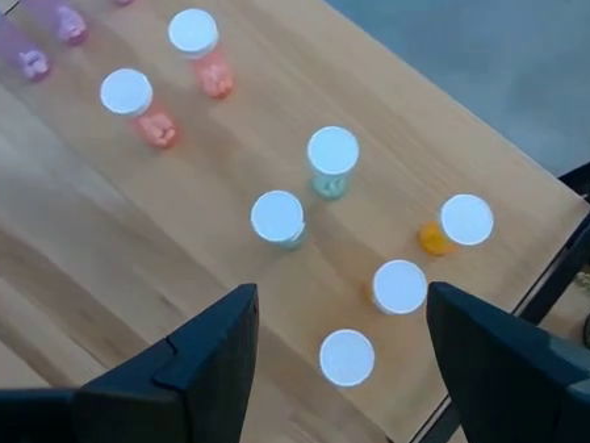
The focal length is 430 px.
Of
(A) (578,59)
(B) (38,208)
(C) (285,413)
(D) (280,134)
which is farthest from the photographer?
(A) (578,59)

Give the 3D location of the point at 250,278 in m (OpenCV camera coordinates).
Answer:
(-0.028, 0.036, 0.272)

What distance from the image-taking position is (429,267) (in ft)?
0.879

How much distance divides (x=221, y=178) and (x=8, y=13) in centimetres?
19.1

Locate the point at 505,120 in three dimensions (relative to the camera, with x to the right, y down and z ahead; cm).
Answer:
(66.3, -31.9, 131.9)

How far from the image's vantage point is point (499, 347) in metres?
0.072

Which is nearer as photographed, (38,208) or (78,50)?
(78,50)

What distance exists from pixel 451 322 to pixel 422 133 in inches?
8.47

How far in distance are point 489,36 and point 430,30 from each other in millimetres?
195

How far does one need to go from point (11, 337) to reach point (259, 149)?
0.323 meters

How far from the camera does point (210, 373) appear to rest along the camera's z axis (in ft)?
0.223

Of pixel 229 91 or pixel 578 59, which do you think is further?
pixel 578 59

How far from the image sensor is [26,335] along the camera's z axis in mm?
414

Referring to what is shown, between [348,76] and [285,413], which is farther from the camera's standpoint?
[285,413]

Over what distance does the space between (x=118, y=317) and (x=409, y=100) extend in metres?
0.328

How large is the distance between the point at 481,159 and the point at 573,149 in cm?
128.2

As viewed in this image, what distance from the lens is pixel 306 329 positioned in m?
0.265

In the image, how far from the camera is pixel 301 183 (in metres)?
0.281

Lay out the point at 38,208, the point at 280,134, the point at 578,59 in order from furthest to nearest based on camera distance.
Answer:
the point at 578,59
the point at 38,208
the point at 280,134

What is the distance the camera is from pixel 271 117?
0.950 ft

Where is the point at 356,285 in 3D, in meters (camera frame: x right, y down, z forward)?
(0.039, 0.041, 0.268)

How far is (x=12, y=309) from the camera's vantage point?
1.375ft

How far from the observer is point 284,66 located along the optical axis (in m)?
0.295
